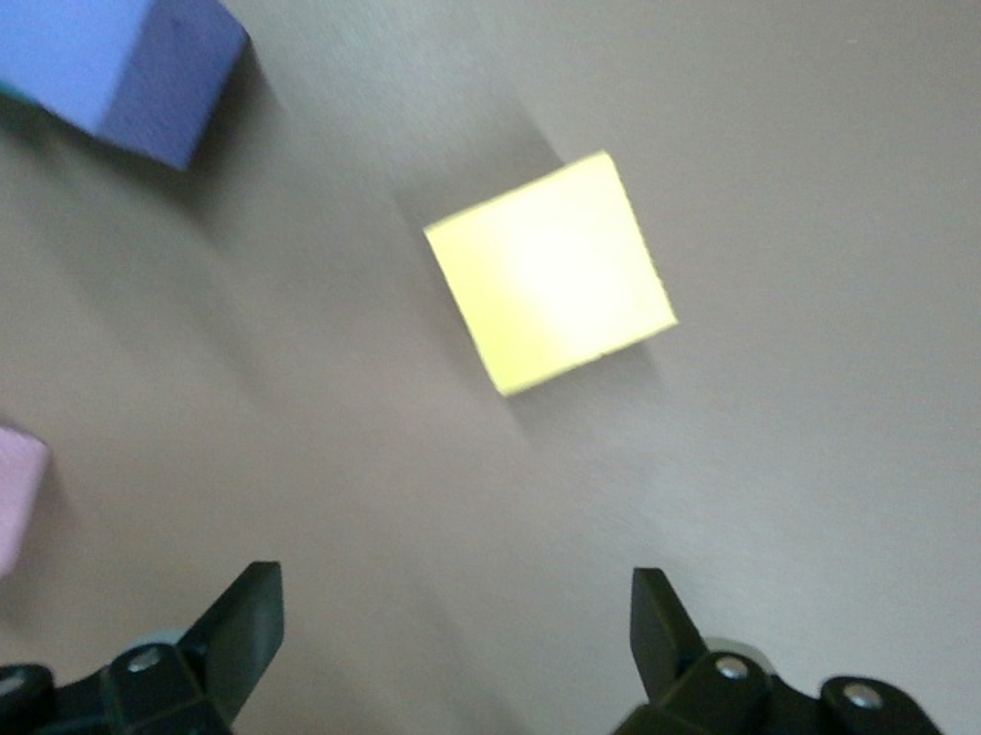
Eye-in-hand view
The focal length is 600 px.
Seen from the hand camera, aiming at the deeper pink block located at (25,452) calls for a shift up.
Laterally, the deeper pink block located at (25,452) lies away from the gripper tips by 187 mm left.
From where the picture was taken, the deeper pink block located at (25,452) is about 247 mm away.
